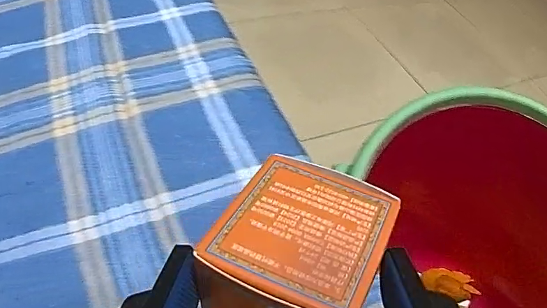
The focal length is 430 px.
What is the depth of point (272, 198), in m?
0.12
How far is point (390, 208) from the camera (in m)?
0.12
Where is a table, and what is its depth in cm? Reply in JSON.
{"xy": [77, 103], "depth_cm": 22.5}
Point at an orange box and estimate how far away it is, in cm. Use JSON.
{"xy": [301, 260], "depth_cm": 10.7}
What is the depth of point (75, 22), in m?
0.27
